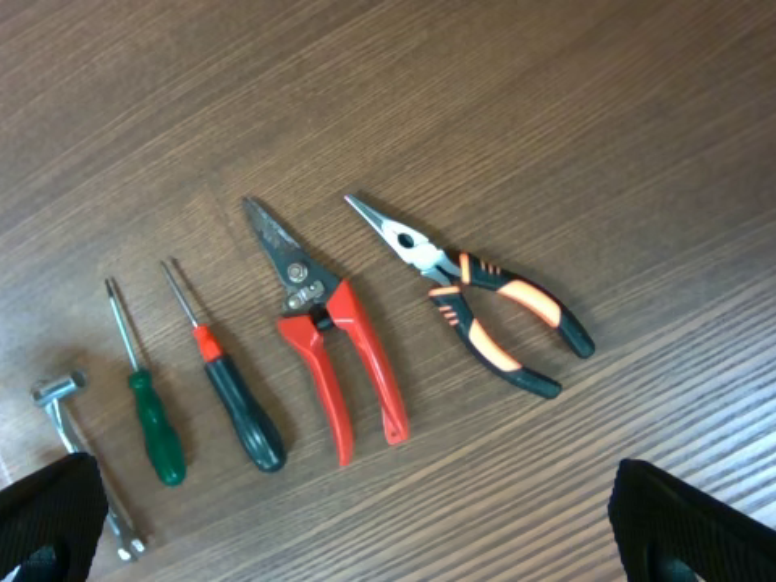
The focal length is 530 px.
Could you tell me how far to the left or right the screwdriver at (159, 434) is from the fingers (cm)? Leave out the unit. Positive means left.
12.2
Along the approach axis, how far is the screwdriver at (159, 434) ahead of the jaws (cm)? Leave out the unit.
18.1
